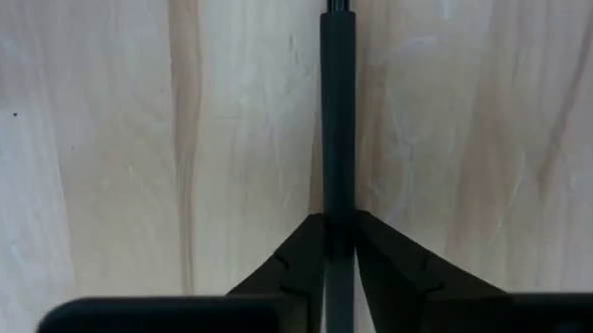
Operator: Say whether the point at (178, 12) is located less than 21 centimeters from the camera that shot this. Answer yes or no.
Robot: yes
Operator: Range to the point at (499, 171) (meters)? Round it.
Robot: approx. 0.08 meters
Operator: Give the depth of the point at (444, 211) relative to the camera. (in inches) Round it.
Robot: approx. 4 inches
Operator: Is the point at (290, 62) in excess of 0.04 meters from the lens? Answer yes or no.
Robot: yes
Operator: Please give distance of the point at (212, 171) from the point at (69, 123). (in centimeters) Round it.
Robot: approx. 5 centimeters
